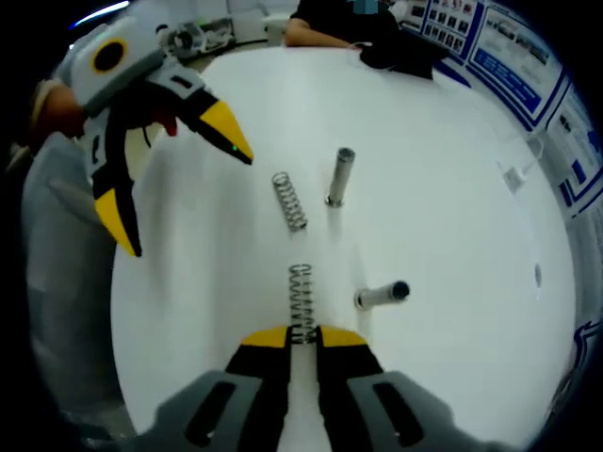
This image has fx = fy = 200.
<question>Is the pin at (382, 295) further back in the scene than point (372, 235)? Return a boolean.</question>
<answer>False</answer>
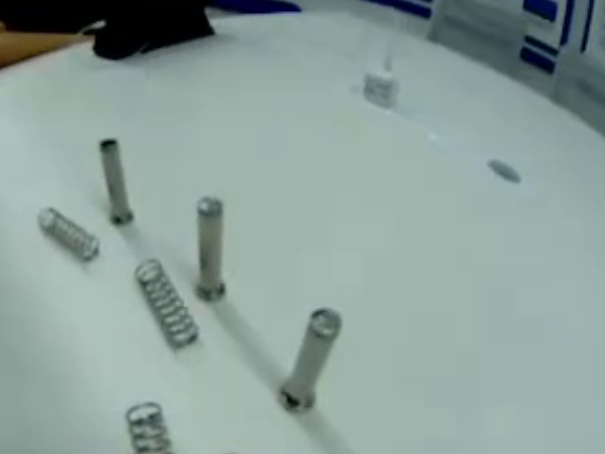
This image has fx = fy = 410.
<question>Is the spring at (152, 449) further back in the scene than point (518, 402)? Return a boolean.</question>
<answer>False</answer>
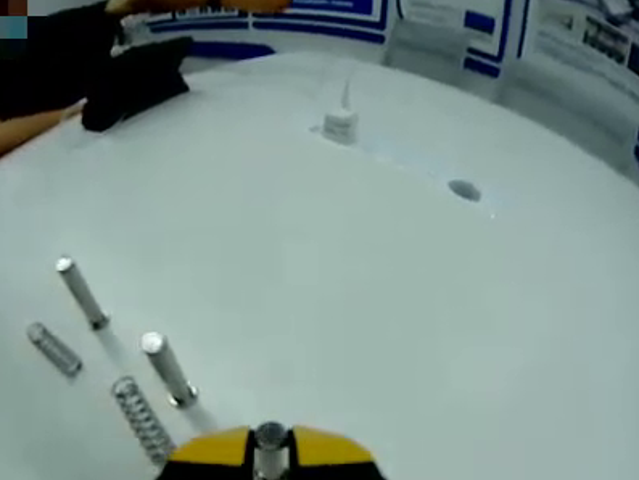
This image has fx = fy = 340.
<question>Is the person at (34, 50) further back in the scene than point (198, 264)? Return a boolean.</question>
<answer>True</answer>
